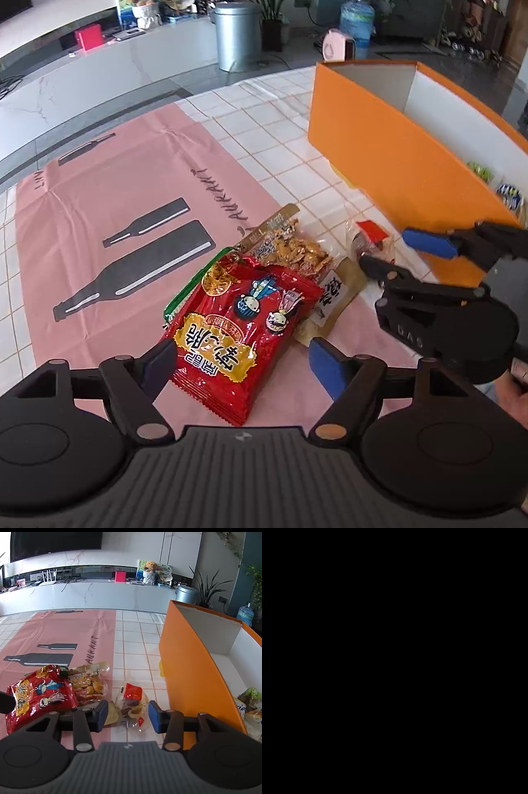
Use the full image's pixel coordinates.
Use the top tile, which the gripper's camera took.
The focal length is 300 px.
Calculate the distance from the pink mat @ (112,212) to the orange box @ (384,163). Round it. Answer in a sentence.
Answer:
The real-world distance between the pink mat @ (112,212) and the orange box @ (384,163) is approximately 30 centimeters.
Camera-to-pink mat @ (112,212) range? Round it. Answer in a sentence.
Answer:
The pink mat @ (112,212) sits 31 centimeters from the camera.
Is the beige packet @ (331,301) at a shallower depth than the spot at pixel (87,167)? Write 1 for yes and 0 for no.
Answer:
1
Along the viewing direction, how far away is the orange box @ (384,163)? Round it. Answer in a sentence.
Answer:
The z-distance from the camera to the orange box @ (384,163) is 28 centimeters.
